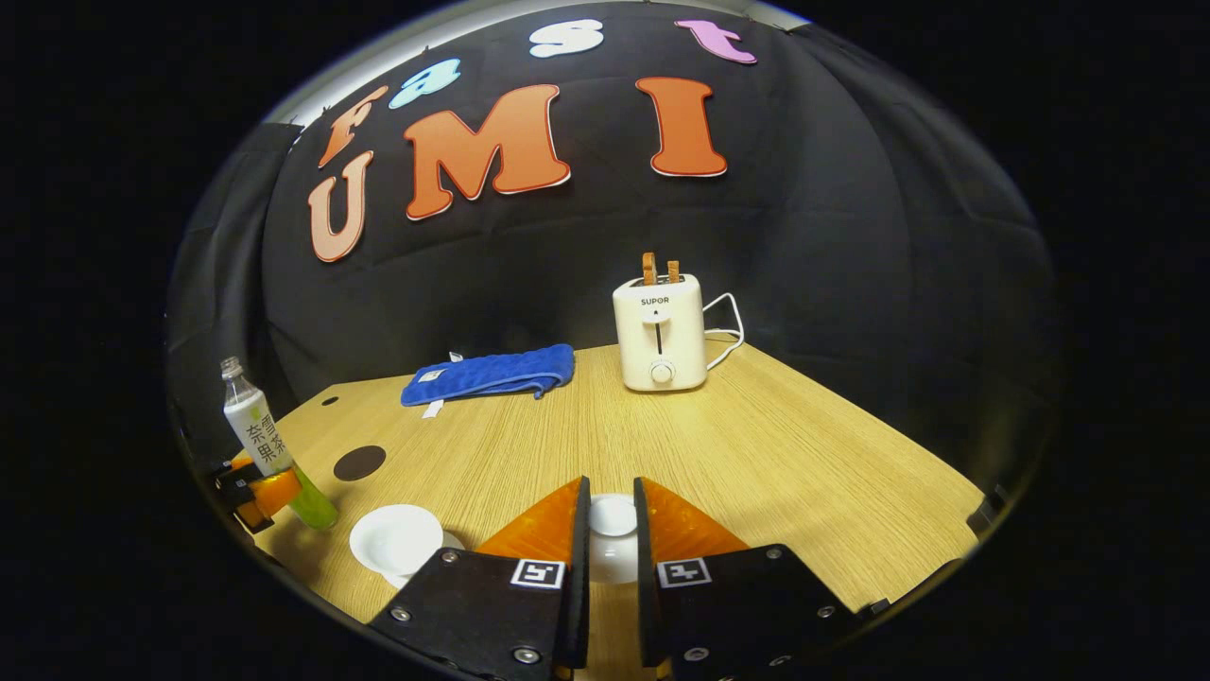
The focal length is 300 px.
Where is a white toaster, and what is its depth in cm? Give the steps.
Position in the image: (657, 310)
Opposite edges: (617, 337), (703, 329)
Span in the image = sqrt((703 - 617)**2 + (337 - 329)**2) = 86 px
True span ~ 12.0 cm
Depth = focal length * true span / span in the image = 300 * 12.0 / 86 = 41.9 cm
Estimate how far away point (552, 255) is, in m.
0.573
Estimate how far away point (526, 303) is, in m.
0.616
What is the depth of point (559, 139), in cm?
45.5
